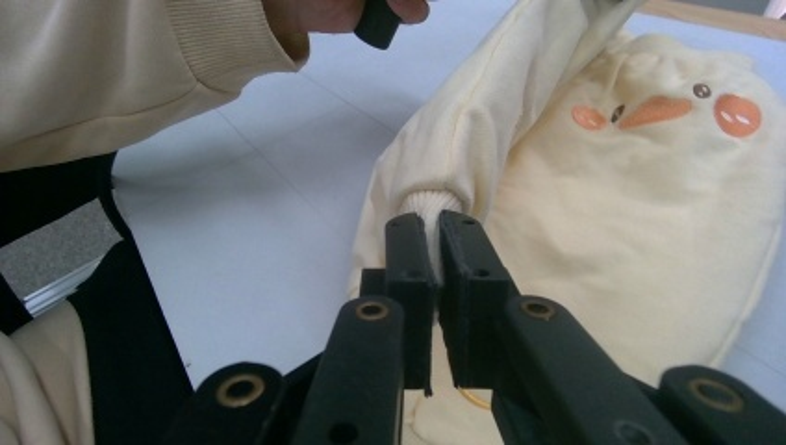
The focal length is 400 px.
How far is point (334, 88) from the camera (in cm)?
38.8
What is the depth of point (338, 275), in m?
0.24
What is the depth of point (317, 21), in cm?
23.8
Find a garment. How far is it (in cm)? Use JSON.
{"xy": [149, 60], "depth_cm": 22.3}
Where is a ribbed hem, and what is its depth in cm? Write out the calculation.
Position in the image: (230, 47)
Opposite edges: (180, 46), (308, 46)
Span in the image = 308 − 180 = 128 px
Real span ≈ 7.5 cm
Depth = focal length × real span ÷ span in the image = 400 × 7.5 ÷ 128 = 23.4 cm
